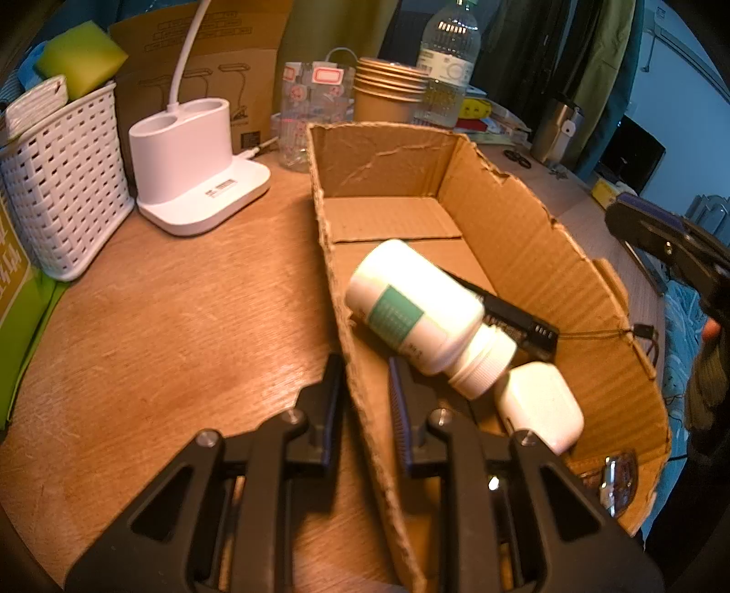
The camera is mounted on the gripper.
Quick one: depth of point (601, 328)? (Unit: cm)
10.2

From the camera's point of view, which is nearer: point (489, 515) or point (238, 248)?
point (489, 515)

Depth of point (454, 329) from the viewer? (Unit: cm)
10.6

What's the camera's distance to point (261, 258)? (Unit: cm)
16.5

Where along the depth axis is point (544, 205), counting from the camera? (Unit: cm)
31.7

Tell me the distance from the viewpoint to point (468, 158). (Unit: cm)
18.8

